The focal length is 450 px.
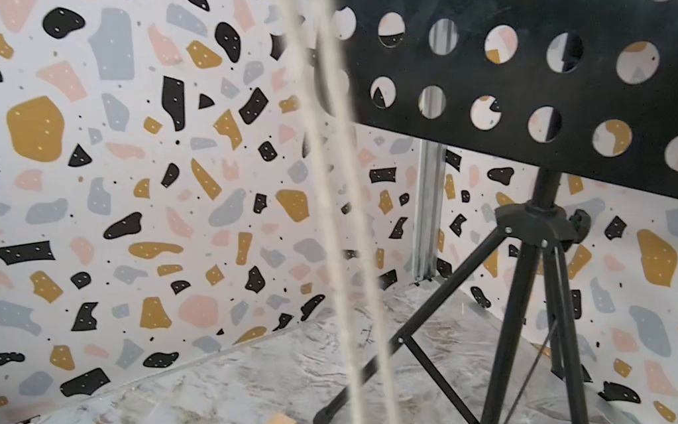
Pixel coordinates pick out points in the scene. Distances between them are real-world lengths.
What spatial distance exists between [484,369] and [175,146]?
1.599 ft

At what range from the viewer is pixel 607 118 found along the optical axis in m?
0.294

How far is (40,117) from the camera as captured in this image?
1.699ft

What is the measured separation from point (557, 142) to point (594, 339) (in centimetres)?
36.0

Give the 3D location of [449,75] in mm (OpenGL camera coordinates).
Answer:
(83, 92, -344)

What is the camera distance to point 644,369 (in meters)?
0.499

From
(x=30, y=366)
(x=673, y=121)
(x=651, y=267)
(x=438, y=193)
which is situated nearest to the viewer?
(x=673, y=121)

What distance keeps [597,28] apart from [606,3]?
0.013 m

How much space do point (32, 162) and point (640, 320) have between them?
2.354 feet

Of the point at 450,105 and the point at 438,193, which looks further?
the point at 438,193

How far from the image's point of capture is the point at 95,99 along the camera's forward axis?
53.8 centimetres

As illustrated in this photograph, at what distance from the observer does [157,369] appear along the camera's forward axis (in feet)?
2.164

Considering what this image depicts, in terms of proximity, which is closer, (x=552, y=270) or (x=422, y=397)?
(x=552, y=270)

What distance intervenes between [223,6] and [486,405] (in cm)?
52.2

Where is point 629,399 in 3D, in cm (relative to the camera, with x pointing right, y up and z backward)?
(36.3, -21.8, -51.7)

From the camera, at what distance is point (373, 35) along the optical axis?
370 mm

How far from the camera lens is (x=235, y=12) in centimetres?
58.0

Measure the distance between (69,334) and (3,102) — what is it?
27.1 cm

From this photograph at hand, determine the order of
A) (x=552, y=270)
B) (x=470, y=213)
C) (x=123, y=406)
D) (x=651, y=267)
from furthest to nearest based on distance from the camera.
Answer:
(x=470, y=213) → (x=123, y=406) → (x=651, y=267) → (x=552, y=270)

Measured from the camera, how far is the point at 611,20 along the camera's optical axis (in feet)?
0.932

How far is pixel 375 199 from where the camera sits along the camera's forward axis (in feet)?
2.458

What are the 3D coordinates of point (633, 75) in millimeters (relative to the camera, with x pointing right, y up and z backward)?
(184, 77, -283)

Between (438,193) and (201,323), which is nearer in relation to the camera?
(201,323)
